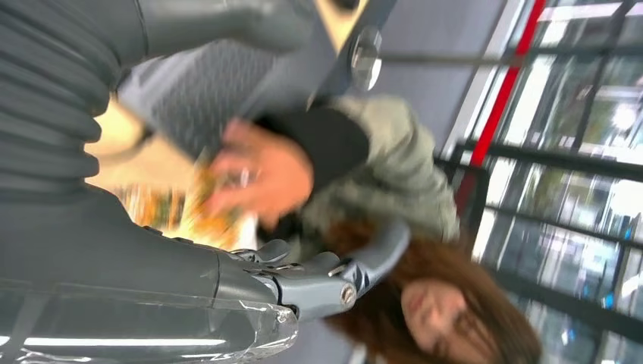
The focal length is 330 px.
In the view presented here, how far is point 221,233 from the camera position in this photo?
0.574 m

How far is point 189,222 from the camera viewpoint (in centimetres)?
51.6

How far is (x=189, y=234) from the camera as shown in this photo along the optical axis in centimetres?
52.1
